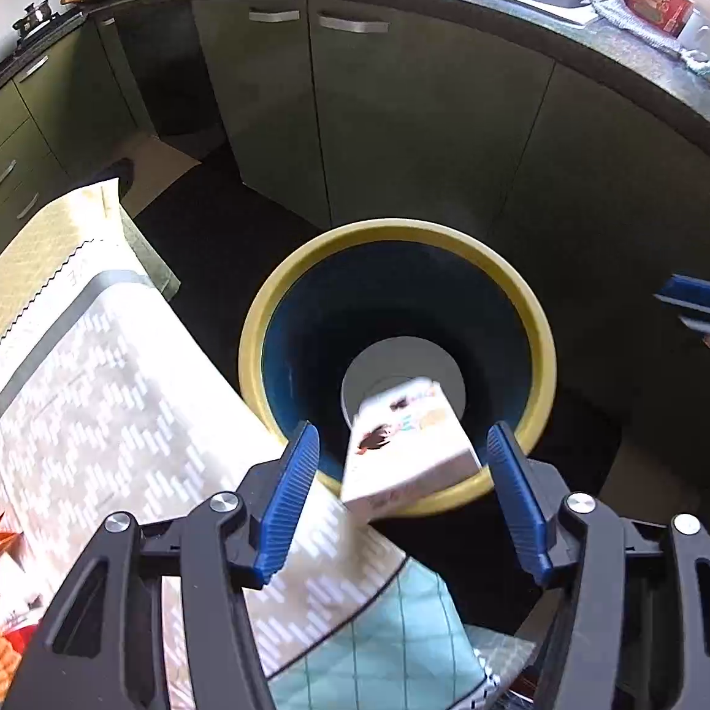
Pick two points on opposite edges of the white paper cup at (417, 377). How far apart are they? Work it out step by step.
True size: about 12.3 cm
Edge pixels: (342, 380), (462, 376)
Size in the image = sqrt((462 - 342)^2 + (380 - 376)^2) = 120 px
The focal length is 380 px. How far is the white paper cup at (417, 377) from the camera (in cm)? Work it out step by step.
Depth = focal length * true size / size in the image = 380 * 12.3 / 120 = 39.0 cm
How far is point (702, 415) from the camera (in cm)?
59.7
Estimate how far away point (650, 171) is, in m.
0.352
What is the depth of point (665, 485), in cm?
85.6
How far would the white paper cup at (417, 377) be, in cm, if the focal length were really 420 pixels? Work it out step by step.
Depth = focal length * true size / size in the image = 420 * 12.3 / 120 = 43.0 cm
